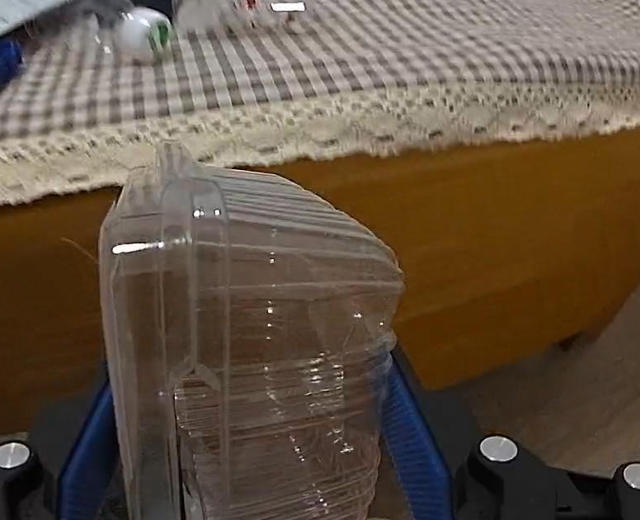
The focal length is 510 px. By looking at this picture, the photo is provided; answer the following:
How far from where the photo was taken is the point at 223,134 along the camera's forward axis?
0.25 m

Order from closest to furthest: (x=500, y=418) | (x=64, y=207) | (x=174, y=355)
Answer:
(x=174, y=355) → (x=64, y=207) → (x=500, y=418)

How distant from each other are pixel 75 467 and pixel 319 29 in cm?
31.7

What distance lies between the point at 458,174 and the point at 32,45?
1.011 feet

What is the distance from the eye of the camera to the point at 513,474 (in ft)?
0.25

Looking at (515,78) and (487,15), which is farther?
(487,15)

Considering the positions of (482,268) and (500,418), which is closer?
(482,268)

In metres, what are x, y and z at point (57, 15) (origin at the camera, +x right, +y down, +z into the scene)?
(-0.202, -0.191, 0.325)

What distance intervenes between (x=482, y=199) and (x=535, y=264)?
0.452 ft

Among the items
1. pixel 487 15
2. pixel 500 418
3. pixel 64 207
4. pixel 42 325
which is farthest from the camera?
pixel 500 418

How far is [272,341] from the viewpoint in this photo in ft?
0.32

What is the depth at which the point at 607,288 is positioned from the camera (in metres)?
0.55

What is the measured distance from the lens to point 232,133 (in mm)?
248

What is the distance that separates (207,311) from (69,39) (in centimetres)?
31.5

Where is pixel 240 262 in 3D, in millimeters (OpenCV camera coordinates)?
(-14, 1, 91)

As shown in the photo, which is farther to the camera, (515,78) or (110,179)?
(515,78)

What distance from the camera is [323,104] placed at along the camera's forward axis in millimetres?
261

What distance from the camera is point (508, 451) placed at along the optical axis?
0.08 m

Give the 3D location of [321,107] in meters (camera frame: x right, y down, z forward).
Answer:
(0.002, -0.080, 0.259)

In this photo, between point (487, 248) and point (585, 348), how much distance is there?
0.46 m

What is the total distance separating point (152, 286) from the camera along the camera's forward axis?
0.08m

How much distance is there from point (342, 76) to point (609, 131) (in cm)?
20.9

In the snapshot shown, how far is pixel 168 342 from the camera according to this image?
0.09 m
